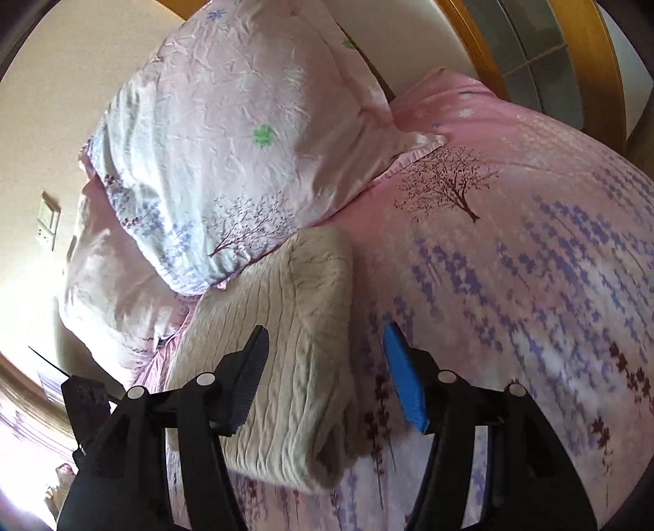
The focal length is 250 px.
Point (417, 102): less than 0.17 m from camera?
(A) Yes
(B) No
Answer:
(B)
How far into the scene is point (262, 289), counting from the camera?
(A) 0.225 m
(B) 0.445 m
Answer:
(A)
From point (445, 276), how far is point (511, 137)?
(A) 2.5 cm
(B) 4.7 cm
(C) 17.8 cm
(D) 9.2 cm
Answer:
(C)
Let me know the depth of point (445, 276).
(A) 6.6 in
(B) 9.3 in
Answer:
(A)
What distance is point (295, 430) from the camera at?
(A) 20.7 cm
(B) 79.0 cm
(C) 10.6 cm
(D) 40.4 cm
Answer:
(C)
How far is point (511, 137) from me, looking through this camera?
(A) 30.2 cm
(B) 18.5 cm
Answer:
(B)
